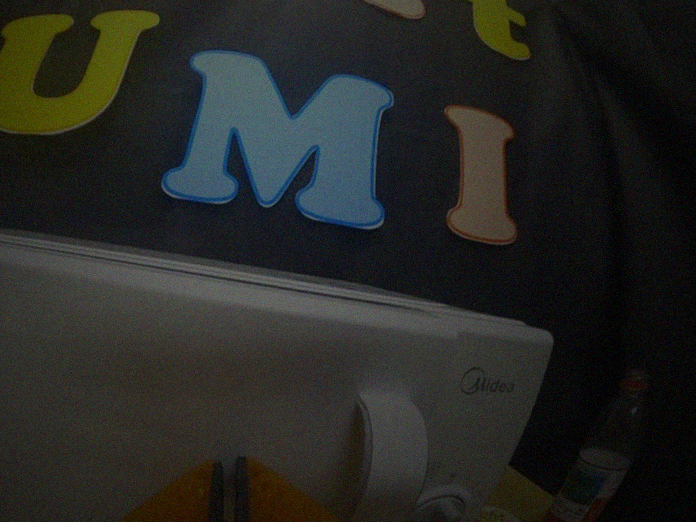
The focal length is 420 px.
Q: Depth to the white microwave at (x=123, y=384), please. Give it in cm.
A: 11.8 cm or so.
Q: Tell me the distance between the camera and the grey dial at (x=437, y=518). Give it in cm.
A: Depth: 15.4 cm.
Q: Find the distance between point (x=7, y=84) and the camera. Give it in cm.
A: It's about 48.4 cm away.
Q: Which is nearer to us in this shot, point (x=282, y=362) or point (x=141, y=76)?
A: Point (x=282, y=362) is in front.
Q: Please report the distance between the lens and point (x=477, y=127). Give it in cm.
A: 75.5 cm.
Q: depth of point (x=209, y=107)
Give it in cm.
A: Estimated at 59.3 cm.
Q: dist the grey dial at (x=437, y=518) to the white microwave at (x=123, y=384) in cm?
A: The distance is about 15.1 cm.
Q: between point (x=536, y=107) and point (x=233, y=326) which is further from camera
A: Point (x=536, y=107) lies farther out.
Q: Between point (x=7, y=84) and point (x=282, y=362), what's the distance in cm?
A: I'd say 75.8 cm.
